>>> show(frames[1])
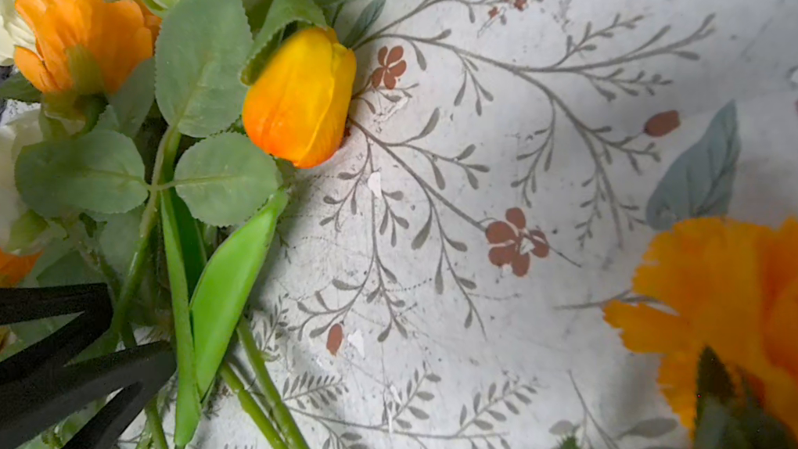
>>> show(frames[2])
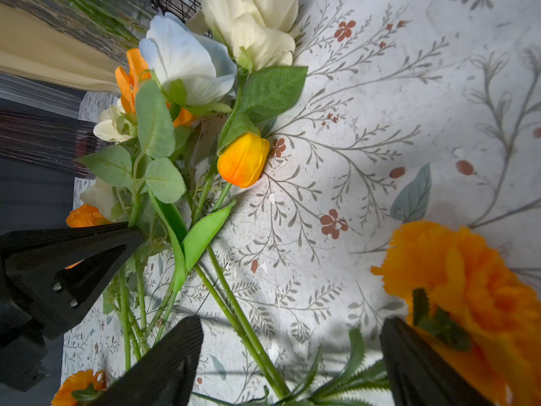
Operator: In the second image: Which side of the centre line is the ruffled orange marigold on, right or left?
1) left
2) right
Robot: 1
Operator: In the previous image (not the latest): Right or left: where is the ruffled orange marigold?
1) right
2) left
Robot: 2
